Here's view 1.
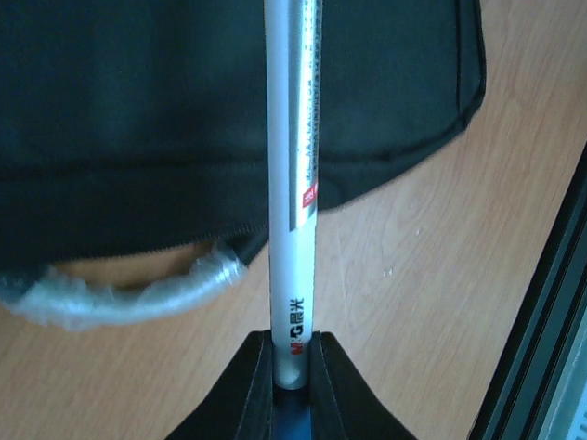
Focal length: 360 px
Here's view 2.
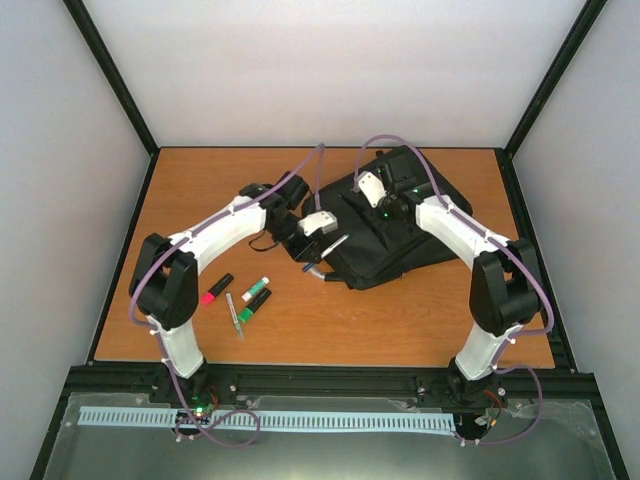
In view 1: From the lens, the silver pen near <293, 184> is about 0.07 meters away.
